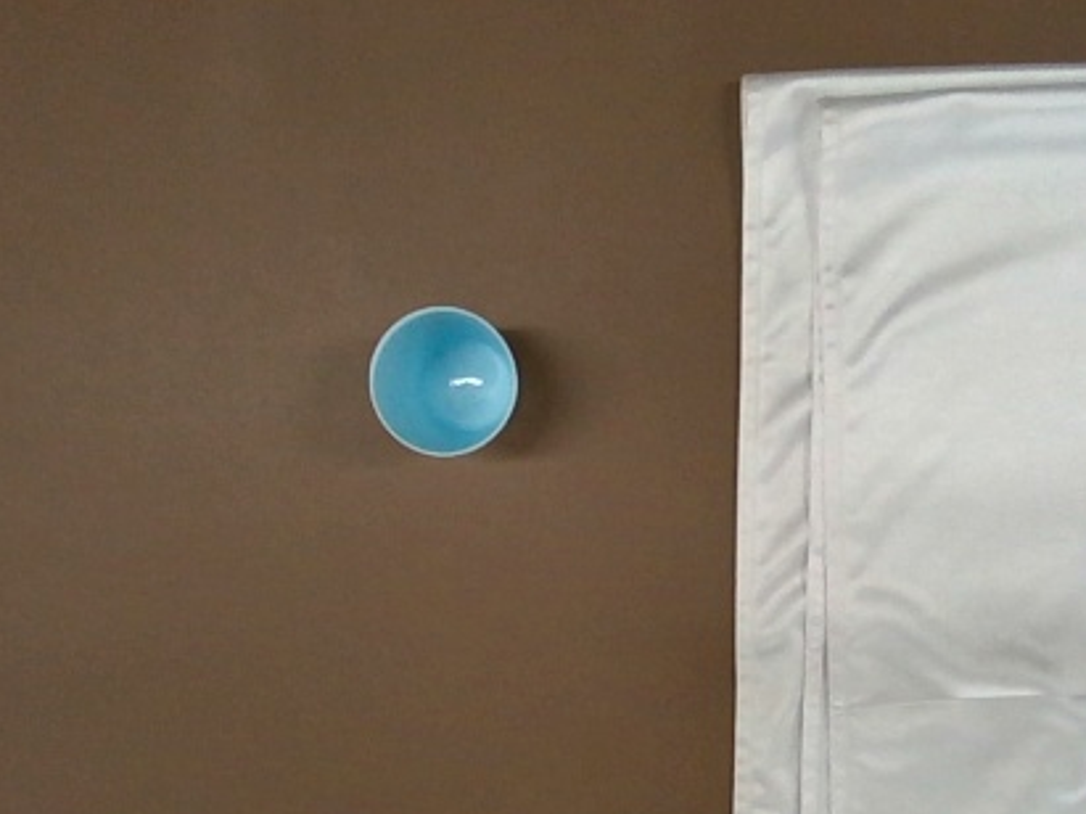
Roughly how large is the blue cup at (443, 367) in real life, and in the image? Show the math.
Real size: about 7.9 cm
Opposite edges: (443, 307), (443, 455)
Apparent size = 455 - 307 = 148 px
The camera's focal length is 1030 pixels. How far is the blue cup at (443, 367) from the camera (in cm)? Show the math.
Depth = focal length * real size / apparent size = 1030 * 7.9 / 148 = 55.0 cm
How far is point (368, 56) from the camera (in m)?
0.59
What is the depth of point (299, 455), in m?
0.62
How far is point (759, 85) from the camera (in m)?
0.58
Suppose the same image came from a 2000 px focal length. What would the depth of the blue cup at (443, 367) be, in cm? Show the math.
Depth = focal length * real size / apparent size = 2000 * 7.9 / 148 = 106.8 cm
